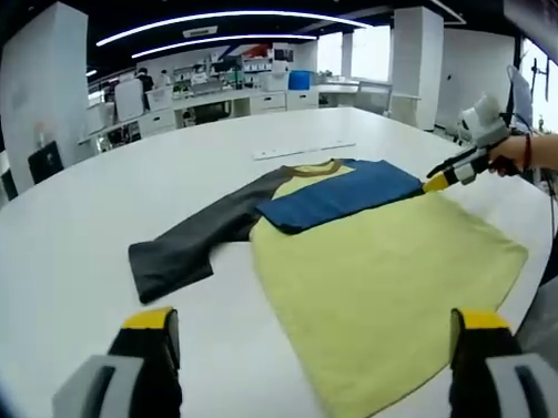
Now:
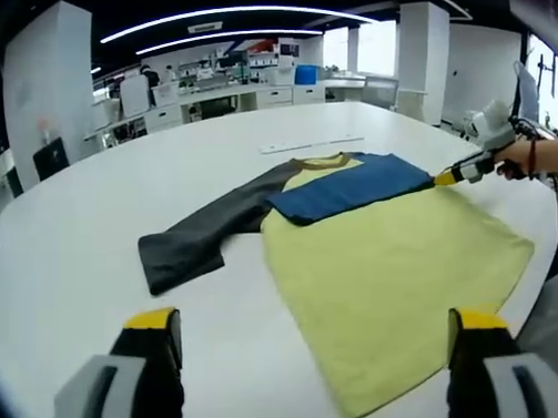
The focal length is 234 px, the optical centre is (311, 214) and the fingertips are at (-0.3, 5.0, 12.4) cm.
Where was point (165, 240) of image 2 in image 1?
[156, 247]
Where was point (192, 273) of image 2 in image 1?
[182, 282]
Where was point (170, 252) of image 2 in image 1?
[160, 259]
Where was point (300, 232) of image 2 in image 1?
[289, 240]
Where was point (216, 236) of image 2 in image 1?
[207, 244]
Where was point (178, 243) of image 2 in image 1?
[168, 250]
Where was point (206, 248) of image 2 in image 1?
[198, 256]
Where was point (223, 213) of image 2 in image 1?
[217, 218]
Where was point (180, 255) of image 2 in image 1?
[170, 263]
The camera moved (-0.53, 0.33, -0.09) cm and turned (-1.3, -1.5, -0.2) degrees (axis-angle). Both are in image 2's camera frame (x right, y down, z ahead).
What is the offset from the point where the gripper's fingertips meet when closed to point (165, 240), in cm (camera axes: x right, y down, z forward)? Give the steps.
In image 1: (156, 247)
Lens distortion: too large to triangulate
Depth ≈ 27.6 cm
Right of the camera ≈ -20.1 cm
Down from the camera ≈ 3.5 cm
Offset = (right, down, depth) - fingertips = (-20.1, 3.5, 27.6) - (-0.3, 5.0, 12.4) = (-19.8, -1.5, 15.2) cm
Between the fingers? no
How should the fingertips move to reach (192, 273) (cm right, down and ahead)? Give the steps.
In image 1: (182, 282)
Lens distortion: too large to triangulate
Depth ≈ 24.4 cm
Right of the camera ≈ -14.0 cm
Down from the camera ≈ 7.0 cm
Offset = (right, down, depth) - fingertips = (-14.0, 7.0, 24.4) - (-0.3, 5.0, 12.4) = (-13.7, 2.0, 12.0) cm
Between the fingers? no
